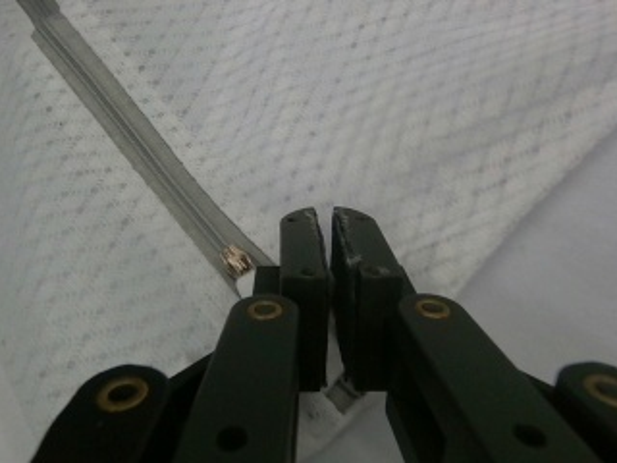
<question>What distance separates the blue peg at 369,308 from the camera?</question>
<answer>no blue peg in view</answer>
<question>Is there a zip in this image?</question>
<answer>yes</answer>
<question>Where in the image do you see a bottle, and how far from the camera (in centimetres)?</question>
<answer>no bottle in this image</answer>
